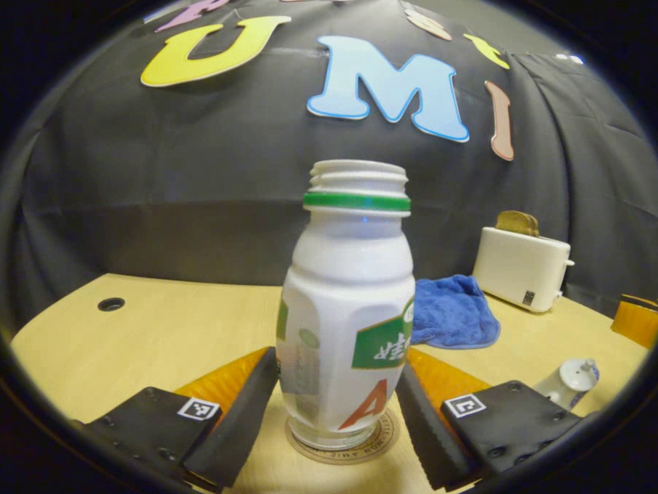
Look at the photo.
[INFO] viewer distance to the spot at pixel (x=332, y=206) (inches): 3.1
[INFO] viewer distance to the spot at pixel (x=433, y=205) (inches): 18.6
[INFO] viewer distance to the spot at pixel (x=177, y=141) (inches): 13.5
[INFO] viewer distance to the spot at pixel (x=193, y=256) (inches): 16.3
